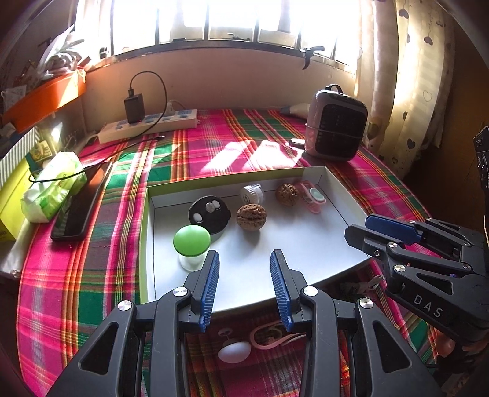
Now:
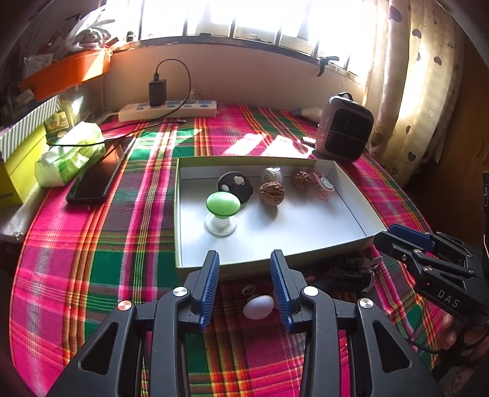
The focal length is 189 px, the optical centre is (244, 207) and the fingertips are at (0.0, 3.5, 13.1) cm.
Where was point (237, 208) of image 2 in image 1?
[207, 244]
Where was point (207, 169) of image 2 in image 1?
[181, 195]
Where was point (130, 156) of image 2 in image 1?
[107, 184]
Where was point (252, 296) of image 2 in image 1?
[227, 341]
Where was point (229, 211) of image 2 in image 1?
[198, 250]
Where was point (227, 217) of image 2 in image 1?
[196, 255]
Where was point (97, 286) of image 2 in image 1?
[84, 326]
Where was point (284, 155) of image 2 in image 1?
[268, 166]
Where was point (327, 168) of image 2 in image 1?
[317, 174]
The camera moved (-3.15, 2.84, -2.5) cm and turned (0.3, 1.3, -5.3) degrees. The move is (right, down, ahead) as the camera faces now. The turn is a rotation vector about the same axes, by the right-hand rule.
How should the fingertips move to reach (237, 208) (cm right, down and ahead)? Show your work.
Match in image 1: (207, 244)
Lens distortion: small
Without the rotation = (207, 244) rotated by (-0.3, -1.3, 5.3) degrees = (199, 241)
Parallax in x = 199 − 237 = -38 px
Pixels from centre = 199 − 244 = -45 px
Depth = (focal length × move right − pixels from centre × move ahead) ÷ parallax = (189 × (-3.15) − (-45) × (-2.5)) ÷ (-38) = (-595.35 − 112.5) ÷ (-38) = -707.85 ÷ (-38) = 18.6 cm
Right of the camera = (x − centre x) × depth ÷ focal length = (237 − 244) × 18.6 ÷ 189 = -0.7 cm
Down from the camera = (y − centre y) × depth ÷ focal length = (208 − 207) × 18.6 ÷ 189 = 0.1 cm
From the fingertips = (right, down, depth) − fingertips = (-0.7, 0.1, 18.6) − (0.0, 3.5, 13.1) = (-0.7, -3.4, 5.5) cm
Between the fingers? no
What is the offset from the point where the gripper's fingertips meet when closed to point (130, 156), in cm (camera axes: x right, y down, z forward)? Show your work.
Match in image 1: (107, 184)
Lens distortion: too large to triangulate
Depth ≈ 26.4 cm
Right of the camera ≈ -19.0 cm
Down from the camera ≈ -8.5 cm
From the fingertips = (right, down, depth) − fingertips = (-19.0, -8.5, 26.4) − (0.0, 3.5, 13.1) = (-19.0, -12.0, 13.3) cm
Between the fingers? no
